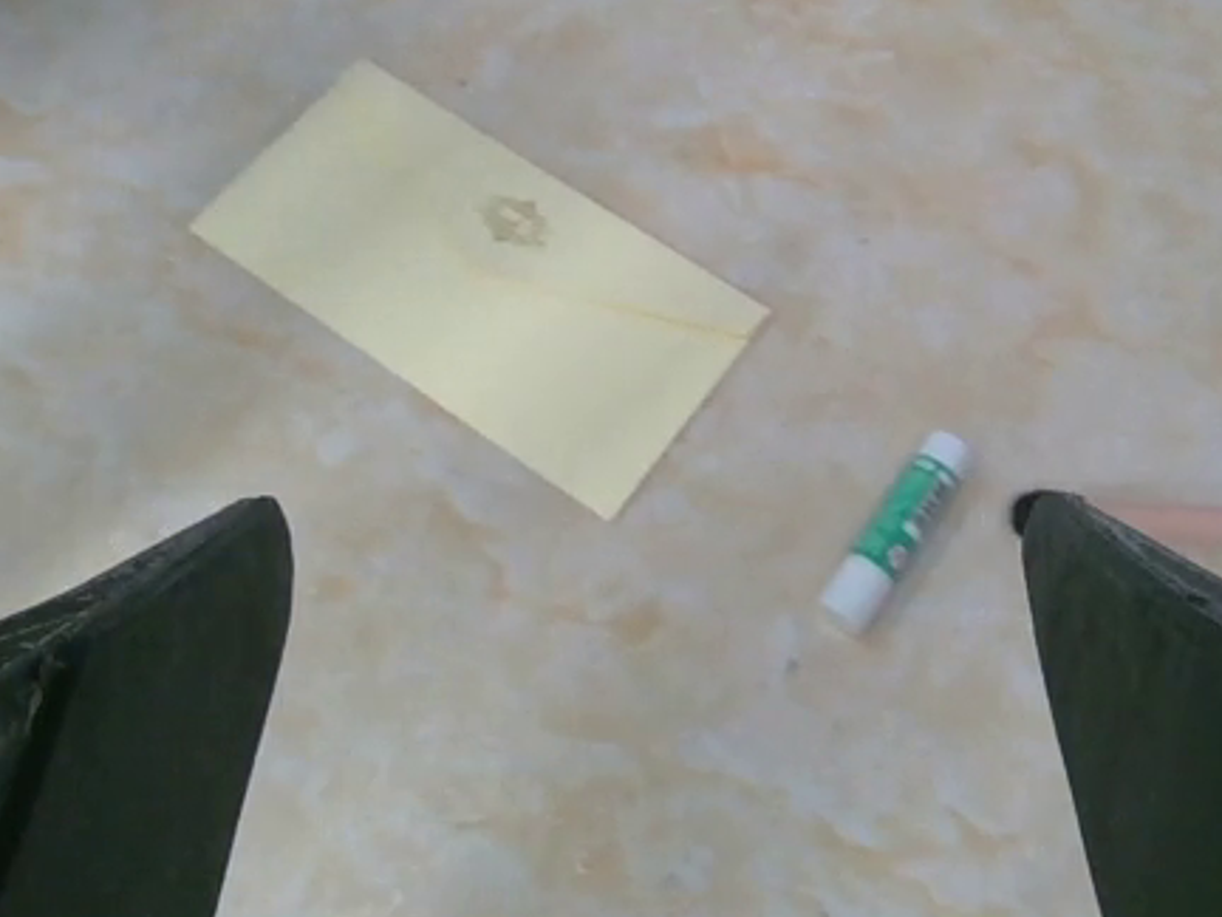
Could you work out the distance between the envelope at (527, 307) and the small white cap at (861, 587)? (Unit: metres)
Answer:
approx. 0.175 metres
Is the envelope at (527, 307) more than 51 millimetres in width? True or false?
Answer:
true
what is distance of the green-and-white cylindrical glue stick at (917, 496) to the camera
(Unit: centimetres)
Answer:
approx. 44.8 centimetres
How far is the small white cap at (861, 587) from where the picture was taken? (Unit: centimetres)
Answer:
approx. 43.8 centimetres
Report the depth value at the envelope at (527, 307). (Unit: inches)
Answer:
approx. 19.7 inches
